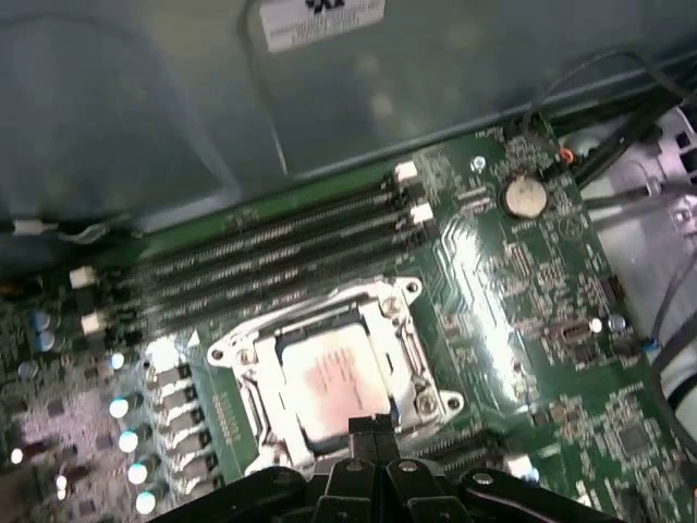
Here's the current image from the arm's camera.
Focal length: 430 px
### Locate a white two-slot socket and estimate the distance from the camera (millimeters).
Not visible

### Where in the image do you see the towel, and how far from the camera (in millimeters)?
No towel in this image

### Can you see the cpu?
Yes

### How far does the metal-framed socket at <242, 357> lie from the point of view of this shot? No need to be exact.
193 millimeters

